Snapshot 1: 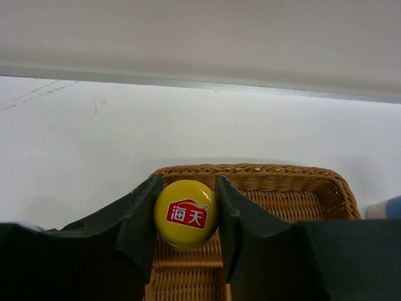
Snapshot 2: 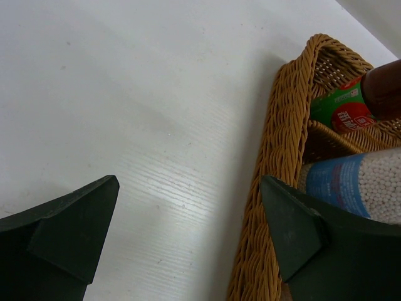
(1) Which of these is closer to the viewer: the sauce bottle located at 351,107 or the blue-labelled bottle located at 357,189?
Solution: the blue-labelled bottle
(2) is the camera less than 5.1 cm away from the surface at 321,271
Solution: no
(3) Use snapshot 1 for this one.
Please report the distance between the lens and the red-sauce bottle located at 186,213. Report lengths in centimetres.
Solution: around 11.6 cm
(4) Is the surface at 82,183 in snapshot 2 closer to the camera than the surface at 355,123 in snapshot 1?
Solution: yes
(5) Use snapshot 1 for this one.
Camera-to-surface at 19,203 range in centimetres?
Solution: around 35.8 cm
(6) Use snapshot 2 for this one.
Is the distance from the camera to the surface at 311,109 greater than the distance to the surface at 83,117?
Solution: yes
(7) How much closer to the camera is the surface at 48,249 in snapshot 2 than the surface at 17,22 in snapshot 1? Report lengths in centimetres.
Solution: 30.9 cm
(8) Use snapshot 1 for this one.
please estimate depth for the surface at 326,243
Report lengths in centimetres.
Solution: around 3.1 cm
